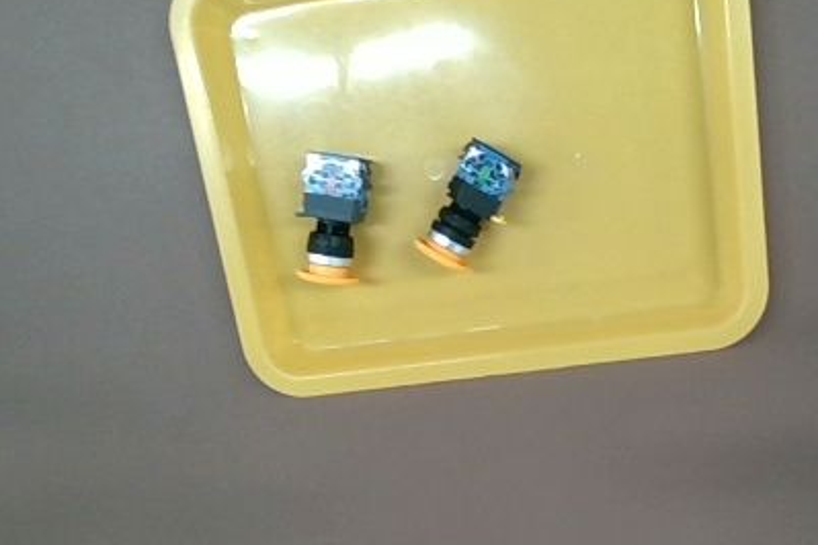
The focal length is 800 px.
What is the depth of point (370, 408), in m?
0.546
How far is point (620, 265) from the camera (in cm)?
50.9
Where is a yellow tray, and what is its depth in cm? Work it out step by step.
Location: (570, 31)
Opposite edges: (207, 194), (753, 103)
Span in the image = √((753 − 207)² + (194 − 103)²) = 554 px
Real span ≈ 33.4 cm
Depth = focal length × real span / span in the image = 800 × 33.4 / 554 = 48.2 cm
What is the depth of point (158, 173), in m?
0.519
